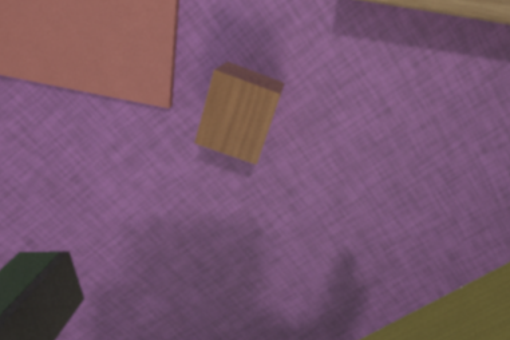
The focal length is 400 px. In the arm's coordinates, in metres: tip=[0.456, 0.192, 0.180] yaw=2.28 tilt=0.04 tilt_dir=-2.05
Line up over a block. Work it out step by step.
Block: at (238, 111)
Going straight down, the gripper lands at: (308, 122)
Gap right in the image ≈ -0.029 m
Gap up in the image ≈ 0.011 m
Image right, in the arm's axes = (cos(yaw), sin(yaw)) = (cos(2.28), sin(2.28)) = (-0.651, 0.759)
Image up, in the arm's axes = (-sin(yaw), cos(yaw)) = (-0.759, -0.651)
Move = gap right × image right + gap up × image up = -0.029 × (-0.651, 0.759) + 0.011 × (-0.759, -0.651) = (0.011, -0.029) m
Goal = tip + move = (0.456, 0.192) + (0.011, -0.029) = (0.467, 0.163) m
Length of the move = √(0.011² + (-0.029)²) = 0.031 m
Lined up before moving (within 0.02 m)? 0.031 ≥ 0.02, so no
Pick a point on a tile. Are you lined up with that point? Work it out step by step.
Tile: at (58, 15)
Going straight down, the gripper lands at: (308, 122)
Gap right in the image ≈ -0.105 m
Gap up in the image ≈ 0.047 m
Image right, in the arm's axes = (cos(yaw), sin(yaw)) = (cos(2.28), sin(2.28)) = (-0.651, 0.759)
Image up, in the arm's axes = (-sin(yaw), cos(yaw)) = (-0.759, -0.651)
Move = gap right × image right + gap up × image up = -0.105 × (-0.651, 0.759) + 0.047 × (-0.759, -0.651) = (0.033, -0.110) m
Goal = tip + move = (0.456, 0.192) + (0.033, -0.110) = (0.489, 0.082) m
Length of the move = √(0.033² + (-0.110)²) = 0.115 m
Lined up (within 0.02 m)? 0.115 ≥ 0.02, so no
